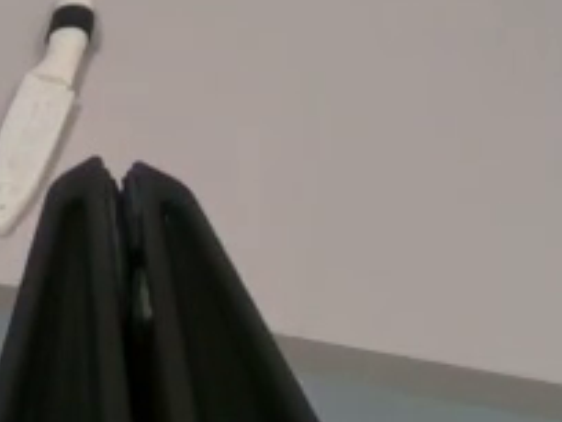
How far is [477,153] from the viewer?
0.426 m

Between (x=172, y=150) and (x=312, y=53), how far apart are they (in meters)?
0.117

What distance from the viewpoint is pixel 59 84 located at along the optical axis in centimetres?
40.5

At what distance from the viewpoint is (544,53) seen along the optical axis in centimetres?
51.1

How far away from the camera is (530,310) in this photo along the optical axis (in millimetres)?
357

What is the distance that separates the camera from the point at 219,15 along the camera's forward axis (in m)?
0.497

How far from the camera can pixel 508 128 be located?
0.446 m

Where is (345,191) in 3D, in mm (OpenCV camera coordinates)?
(24, -8, 389)

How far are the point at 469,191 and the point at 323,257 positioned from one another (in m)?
0.082

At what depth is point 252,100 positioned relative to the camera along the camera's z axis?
43.3 centimetres

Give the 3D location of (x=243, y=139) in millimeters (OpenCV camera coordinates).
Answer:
(-19, -31, 408)

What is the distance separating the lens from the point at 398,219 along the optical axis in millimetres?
380

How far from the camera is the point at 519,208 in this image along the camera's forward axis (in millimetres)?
399

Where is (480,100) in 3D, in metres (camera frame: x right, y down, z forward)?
(0.090, -0.052, 0.463)
